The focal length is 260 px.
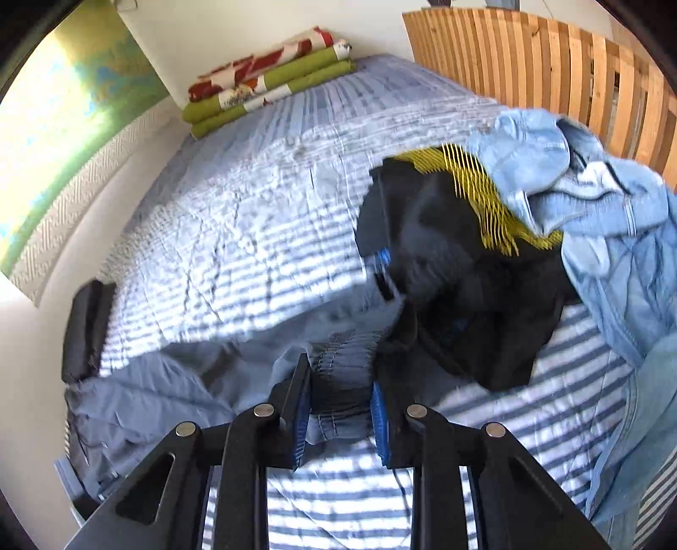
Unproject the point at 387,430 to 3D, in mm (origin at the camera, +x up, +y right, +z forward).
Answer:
(-42, 14, 71)

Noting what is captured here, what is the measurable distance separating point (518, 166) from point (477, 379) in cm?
25.2

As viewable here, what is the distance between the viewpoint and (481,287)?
16.9cm

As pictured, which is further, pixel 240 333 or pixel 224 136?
pixel 224 136

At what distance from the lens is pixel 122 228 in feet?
2.592

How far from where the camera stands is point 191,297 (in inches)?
14.64

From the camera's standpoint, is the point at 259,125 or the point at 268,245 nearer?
the point at 268,245

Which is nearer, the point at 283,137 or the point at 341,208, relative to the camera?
the point at 341,208

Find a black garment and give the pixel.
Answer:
[466,296]

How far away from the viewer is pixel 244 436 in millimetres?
63

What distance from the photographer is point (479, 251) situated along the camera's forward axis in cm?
17.3

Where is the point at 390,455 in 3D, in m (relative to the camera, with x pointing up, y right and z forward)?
(-0.047, 0.014, 0.065)

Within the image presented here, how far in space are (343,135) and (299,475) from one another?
1.882ft

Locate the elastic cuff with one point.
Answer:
(345,351)

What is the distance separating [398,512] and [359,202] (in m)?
0.364

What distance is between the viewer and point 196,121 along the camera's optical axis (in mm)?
942

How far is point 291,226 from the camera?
369 millimetres

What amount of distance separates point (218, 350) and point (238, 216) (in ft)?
0.855

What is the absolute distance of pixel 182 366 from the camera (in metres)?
0.263
